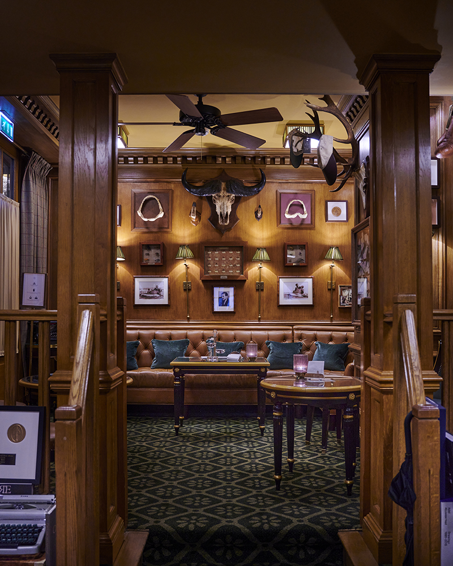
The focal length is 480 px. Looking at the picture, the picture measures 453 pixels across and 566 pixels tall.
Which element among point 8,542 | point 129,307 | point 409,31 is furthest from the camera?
point 129,307

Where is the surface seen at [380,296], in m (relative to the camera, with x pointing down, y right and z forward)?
(0.08, 0.91, 2.87)

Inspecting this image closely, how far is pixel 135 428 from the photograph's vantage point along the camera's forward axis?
5.87 metres

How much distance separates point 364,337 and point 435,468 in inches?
48.5

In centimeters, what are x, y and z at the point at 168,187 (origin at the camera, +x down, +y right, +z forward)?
(-150, -92, 761)

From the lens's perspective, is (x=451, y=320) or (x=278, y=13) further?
(x=451, y=320)

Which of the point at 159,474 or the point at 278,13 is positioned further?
the point at 159,474

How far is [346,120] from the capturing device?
16.2 ft

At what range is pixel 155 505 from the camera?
3375 mm

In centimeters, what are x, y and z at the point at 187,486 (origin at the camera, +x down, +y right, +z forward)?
(159, -31, 378)

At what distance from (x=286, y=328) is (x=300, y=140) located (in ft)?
10.3

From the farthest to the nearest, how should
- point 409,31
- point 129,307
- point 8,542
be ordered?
point 129,307, point 409,31, point 8,542

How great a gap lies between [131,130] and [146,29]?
13.8 feet

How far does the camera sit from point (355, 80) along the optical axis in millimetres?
3236

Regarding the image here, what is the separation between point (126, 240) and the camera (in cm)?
757

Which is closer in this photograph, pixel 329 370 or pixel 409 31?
pixel 409 31

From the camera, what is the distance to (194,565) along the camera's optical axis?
2838mm

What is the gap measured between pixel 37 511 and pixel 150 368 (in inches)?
177

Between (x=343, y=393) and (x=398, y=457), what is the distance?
1353 millimetres

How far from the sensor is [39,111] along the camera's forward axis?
5.46 meters

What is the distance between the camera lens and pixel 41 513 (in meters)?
2.26

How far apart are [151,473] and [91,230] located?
234cm

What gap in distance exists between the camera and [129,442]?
5137 mm
